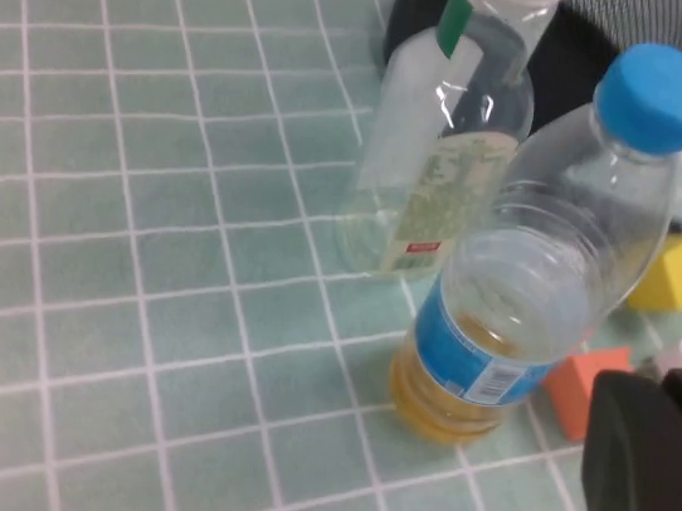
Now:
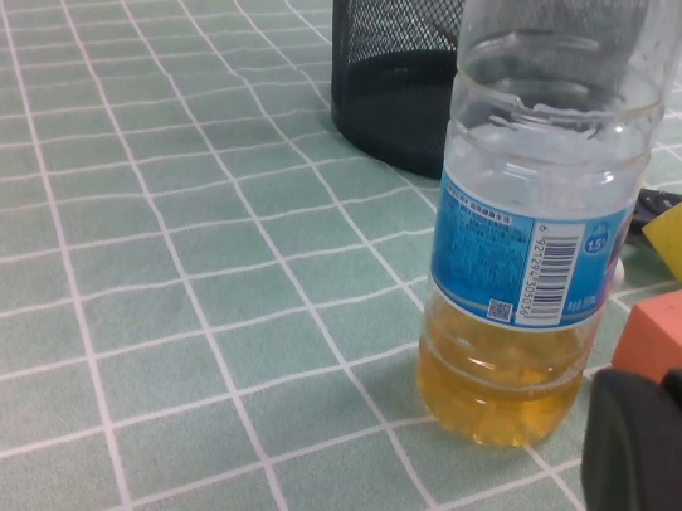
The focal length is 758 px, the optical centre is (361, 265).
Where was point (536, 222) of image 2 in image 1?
[492, 359]
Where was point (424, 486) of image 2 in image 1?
[373, 466]
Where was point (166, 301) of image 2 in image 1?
[205, 250]
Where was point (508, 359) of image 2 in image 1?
[453, 410]
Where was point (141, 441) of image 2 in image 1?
[174, 387]
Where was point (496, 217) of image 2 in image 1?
[465, 343]
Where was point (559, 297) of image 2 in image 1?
[498, 394]
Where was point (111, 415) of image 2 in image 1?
[153, 358]
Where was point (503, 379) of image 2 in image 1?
[448, 417]
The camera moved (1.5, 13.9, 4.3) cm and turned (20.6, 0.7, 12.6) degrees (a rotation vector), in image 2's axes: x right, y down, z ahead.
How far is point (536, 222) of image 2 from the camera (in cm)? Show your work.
Same point in image 1: (492, 359)
Lens distortion: small
Corrected for the turn = (492, 359) rotated by (-20.6, -0.7, -12.6) degrees = (548, 624)
Shift in y = 624 - 222 = 402 px
Pixels from centre = 624 - 265 = 359 px
Depth = (focal length * move down - pixels from centre * move ahead) / shift = (758 * 13.9 - 359 * 4.3) / 402 = (10536.2 - 1543.7) / 402 = 8992.5 / 402 = 22.4 cm
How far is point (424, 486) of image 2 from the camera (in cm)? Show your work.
Same point in image 1: (373, 466)
Lens distortion: small
Corrected for the turn = (373, 466) rotated by (-20.6, -0.7, -12.6) degrees = (450, 793)
Shift in y = 793 - 486 = 307 px
Pixels from centre = 793 - 265 = 528 px
Depth = (focal length * move down - pixels from centre * move ahead) / shift = (758 * 13.9 - 528 * 4.3) / 307 = (10536.2 - 2270.4) / 307 = 8265.8 / 307 = 26.9 cm
